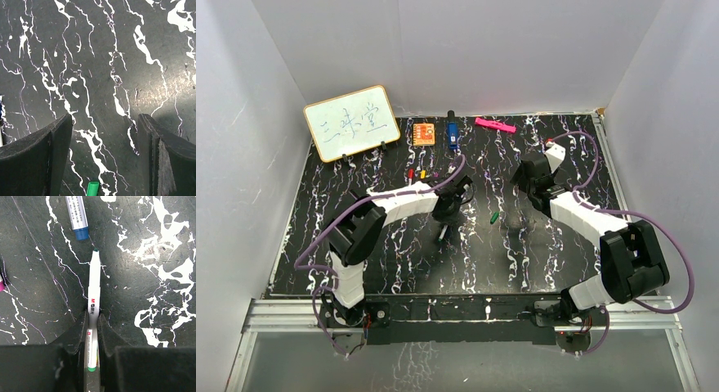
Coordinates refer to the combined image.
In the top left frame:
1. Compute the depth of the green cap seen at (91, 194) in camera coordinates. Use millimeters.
246 millimeters, roughly.
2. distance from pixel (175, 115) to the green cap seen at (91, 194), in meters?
That's roughly 0.144 meters.
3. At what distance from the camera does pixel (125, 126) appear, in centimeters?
24.2 centimeters or so.
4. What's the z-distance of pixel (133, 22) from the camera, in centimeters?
Pixel (133, 22) sits about 24.2 centimeters away.
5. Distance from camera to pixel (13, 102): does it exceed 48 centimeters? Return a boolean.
False
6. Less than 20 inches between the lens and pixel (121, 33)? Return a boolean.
True
